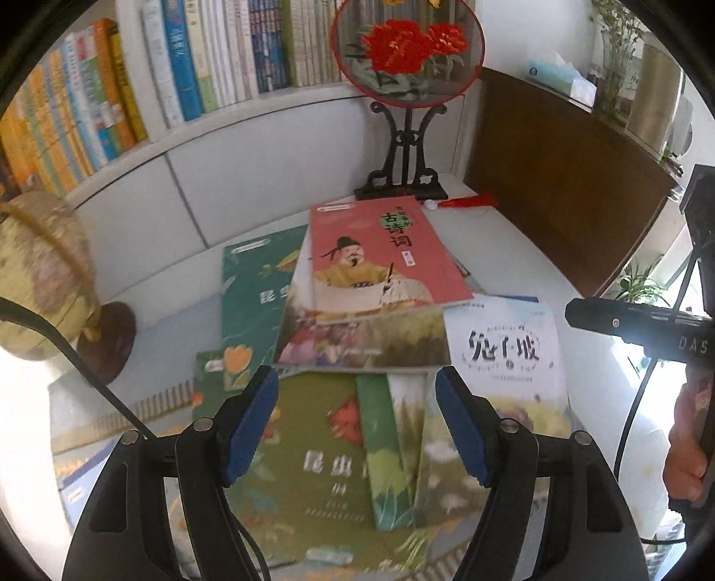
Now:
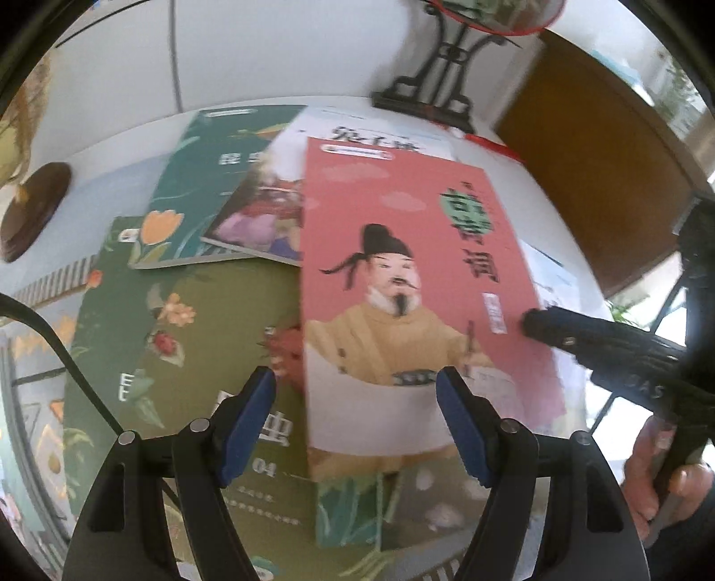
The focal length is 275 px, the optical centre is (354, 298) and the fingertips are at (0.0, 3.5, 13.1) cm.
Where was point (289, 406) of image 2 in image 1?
[348, 451]
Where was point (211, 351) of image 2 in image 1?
[296, 431]
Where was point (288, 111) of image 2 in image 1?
[295, 236]
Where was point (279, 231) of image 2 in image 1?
[319, 350]
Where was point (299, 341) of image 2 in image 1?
[350, 414]
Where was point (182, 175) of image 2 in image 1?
[238, 315]
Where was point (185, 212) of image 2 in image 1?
[252, 345]
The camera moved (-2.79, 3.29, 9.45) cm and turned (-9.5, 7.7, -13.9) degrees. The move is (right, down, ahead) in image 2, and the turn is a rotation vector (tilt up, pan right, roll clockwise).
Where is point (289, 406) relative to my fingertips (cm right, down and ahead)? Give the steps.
In image 1: (348, 451)
Lens distortion: too large to triangulate
Depth ≈ 12.3 cm
Right of the camera ≈ -3.1 cm
Down from the camera ≈ 5.2 cm
From the fingertips = (right, down, depth) − fingertips = (-3.1, 5.2, 12.3) − (0.0, 3.5, 13.1) = (-3.1, 1.7, -0.8) cm
Between the fingers? maybe
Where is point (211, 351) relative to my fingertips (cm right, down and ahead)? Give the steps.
In image 1: (296, 431)
Lens distortion: too large to triangulate
Depth ≈ 12.4 cm
Right of the camera ≈ -7.3 cm
Down from the camera ≈ 2.7 cm
From the fingertips = (right, down, depth) − fingertips = (-7.3, 2.7, 12.4) − (0.0, 3.5, 13.1) = (-7.3, -0.8, -0.7) cm
Between the fingers? no
